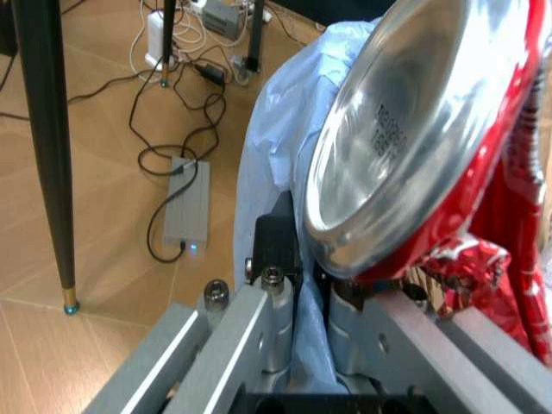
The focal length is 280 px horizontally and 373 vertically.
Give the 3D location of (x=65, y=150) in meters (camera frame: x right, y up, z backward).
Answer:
(-0.342, 0.074, -0.457)

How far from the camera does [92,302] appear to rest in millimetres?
740

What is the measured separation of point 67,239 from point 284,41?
1421mm

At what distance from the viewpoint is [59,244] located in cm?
56.5

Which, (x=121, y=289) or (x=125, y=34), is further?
(x=125, y=34)

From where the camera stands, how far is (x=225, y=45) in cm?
143.4

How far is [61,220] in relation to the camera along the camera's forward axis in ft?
1.730

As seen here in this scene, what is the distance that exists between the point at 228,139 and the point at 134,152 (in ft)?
1.163

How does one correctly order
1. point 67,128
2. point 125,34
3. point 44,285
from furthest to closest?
point 125,34, point 44,285, point 67,128

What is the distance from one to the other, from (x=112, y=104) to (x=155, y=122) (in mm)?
165

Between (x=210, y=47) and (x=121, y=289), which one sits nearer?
(x=121, y=289)

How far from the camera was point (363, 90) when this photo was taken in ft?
0.306

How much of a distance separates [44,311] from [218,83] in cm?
93.2

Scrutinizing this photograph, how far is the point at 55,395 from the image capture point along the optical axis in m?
0.635

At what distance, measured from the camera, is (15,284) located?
71.0 cm

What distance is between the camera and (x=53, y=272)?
74.5cm

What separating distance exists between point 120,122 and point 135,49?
1.162ft

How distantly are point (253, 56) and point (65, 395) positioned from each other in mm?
1107

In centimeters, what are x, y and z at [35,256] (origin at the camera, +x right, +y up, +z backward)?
(-64.4, -9.5, -75.1)

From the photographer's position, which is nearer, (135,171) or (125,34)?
(135,171)

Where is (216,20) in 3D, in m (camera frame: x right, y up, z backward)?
(-0.296, 0.742, -1.445)

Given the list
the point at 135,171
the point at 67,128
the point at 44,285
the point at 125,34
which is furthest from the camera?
the point at 125,34

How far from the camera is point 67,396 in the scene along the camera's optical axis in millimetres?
640
